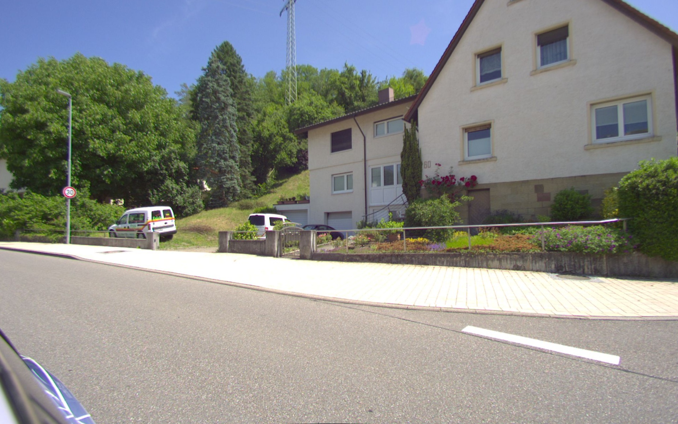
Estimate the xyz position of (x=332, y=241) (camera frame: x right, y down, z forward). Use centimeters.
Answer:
(-6, 126, 1469)

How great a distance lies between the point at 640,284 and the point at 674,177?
2518 mm

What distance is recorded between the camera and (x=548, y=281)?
7425 millimetres

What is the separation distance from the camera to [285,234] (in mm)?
12167

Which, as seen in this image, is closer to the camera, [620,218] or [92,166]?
[620,218]

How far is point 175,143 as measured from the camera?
3133 cm

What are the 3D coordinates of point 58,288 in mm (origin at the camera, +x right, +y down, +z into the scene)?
(-5987, 1649, 7650)

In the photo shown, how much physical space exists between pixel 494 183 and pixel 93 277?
43.1 ft

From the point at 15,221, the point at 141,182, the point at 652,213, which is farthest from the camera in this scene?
the point at 141,182

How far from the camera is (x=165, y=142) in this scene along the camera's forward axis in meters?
29.0

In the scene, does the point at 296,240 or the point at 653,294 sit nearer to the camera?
the point at 653,294

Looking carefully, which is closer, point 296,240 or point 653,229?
point 653,229

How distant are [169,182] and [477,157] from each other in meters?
23.2

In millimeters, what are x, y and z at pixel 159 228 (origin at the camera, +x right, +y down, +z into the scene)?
(-8902, 879, 17961)

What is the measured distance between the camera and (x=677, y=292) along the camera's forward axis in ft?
20.8

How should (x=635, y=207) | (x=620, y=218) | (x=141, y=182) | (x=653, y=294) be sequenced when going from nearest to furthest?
1. (x=653, y=294)
2. (x=635, y=207)
3. (x=620, y=218)
4. (x=141, y=182)

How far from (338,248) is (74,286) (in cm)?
693

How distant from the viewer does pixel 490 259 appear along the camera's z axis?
8.98 meters

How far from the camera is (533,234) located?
10.4 metres

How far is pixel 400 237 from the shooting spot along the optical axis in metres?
11.8

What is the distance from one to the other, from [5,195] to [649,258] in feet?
123

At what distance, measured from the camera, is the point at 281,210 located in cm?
2453

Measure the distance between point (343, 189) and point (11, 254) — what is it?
54.3 ft
